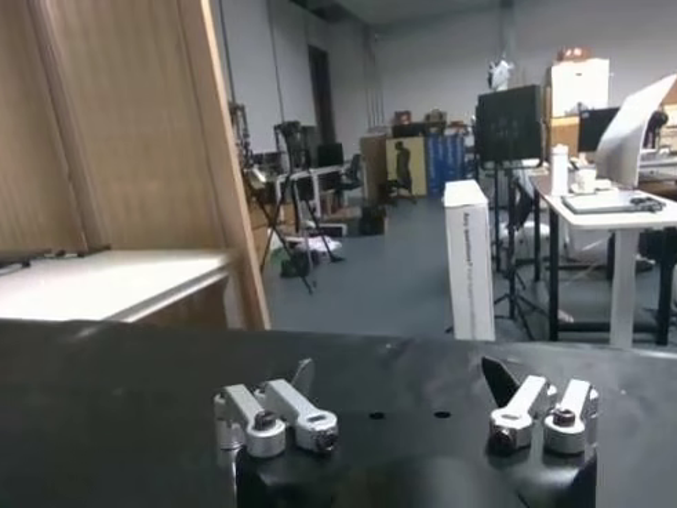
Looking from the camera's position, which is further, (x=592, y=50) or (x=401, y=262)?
(x=592, y=50)

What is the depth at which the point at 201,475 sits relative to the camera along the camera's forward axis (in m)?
0.424

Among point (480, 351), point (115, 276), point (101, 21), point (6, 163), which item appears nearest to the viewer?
point (480, 351)

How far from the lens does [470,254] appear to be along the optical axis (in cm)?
120.6

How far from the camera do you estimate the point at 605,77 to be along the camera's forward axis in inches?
234.13

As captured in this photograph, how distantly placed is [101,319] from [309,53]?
671.5cm

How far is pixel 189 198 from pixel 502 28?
6224 mm

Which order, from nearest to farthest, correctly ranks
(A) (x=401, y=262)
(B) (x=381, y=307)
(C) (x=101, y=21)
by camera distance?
(C) (x=101, y=21), (B) (x=381, y=307), (A) (x=401, y=262)

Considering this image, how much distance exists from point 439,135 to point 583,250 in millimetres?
3642

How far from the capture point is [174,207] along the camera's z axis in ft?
5.666

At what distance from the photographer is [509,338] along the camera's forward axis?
2.262 meters

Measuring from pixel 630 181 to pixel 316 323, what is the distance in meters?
1.915

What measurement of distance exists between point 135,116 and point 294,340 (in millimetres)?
1323

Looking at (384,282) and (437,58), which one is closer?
(384,282)

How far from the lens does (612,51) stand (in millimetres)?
6035

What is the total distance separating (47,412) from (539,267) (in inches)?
122.58

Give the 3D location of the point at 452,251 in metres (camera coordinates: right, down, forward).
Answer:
(0.314, -0.006, 1.222)

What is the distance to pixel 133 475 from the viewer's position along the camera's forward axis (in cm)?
43.9

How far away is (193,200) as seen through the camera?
1.706 metres

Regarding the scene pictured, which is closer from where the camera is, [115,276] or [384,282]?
[115,276]

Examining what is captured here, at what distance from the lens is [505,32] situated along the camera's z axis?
20.766ft

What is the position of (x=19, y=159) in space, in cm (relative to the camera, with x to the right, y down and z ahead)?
(-133.9, -39.8, 203.1)

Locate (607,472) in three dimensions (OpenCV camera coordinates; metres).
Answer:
(0.223, 0.181, 0.353)
